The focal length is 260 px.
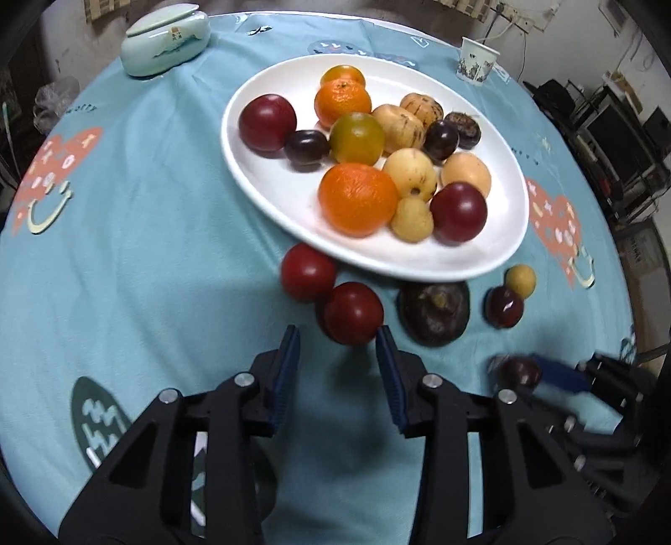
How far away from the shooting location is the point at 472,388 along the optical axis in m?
0.14

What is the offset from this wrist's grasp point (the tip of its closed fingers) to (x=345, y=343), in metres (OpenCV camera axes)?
(0.005, 0.005, -0.004)

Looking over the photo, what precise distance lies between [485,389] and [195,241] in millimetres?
212

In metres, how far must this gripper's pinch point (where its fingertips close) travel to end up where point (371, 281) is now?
0.04

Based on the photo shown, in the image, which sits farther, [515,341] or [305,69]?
[305,69]

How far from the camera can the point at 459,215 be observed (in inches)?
5.44

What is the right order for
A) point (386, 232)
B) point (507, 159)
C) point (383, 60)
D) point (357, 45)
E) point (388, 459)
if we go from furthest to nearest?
point (357, 45) → point (383, 60) → point (507, 159) → point (386, 232) → point (388, 459)

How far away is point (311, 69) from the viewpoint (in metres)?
0.20

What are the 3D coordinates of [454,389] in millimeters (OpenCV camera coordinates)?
(38, 40, 69)

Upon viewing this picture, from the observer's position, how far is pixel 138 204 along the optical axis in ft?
0.45

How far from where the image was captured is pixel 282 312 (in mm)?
135

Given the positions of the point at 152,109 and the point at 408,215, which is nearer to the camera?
the point at 408,215

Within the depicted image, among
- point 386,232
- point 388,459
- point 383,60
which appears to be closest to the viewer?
point 388,459

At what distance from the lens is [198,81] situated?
19.5cm

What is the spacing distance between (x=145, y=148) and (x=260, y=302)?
6.64 inches

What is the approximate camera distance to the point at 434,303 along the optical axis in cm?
13.5

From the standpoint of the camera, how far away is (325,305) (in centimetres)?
12.8

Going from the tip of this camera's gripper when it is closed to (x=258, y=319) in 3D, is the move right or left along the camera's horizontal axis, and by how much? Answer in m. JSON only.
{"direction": "left", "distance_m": 0.041}

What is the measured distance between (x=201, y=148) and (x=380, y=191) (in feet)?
0.46

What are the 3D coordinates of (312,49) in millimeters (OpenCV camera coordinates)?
(-32, -301, 263)

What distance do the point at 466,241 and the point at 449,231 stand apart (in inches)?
1.27

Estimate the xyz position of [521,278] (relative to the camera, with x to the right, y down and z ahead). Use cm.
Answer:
(13.8, 1.0, 15.6)

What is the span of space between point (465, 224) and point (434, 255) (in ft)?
0.10

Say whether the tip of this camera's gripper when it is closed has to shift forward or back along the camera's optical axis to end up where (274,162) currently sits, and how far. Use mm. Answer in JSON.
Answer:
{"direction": "forward", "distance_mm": 35}

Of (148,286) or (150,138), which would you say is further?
(150,138)

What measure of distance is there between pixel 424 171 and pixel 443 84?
278mm

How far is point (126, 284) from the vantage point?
11.9cm
